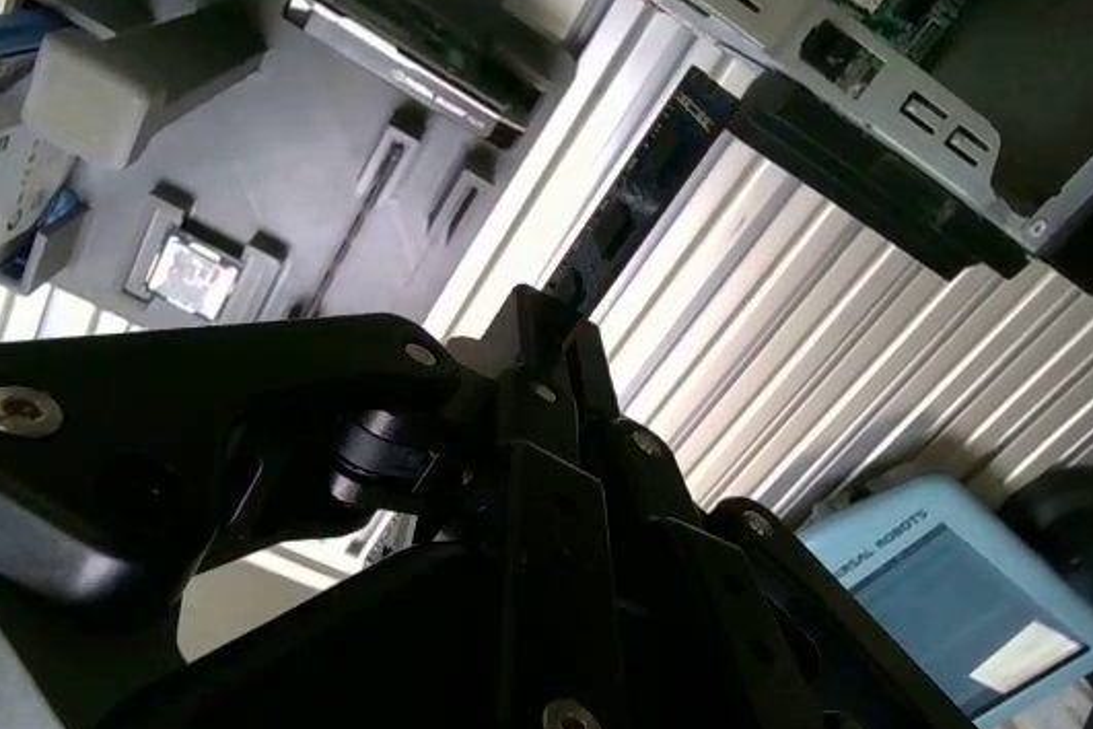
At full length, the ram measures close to 4.4 cm.
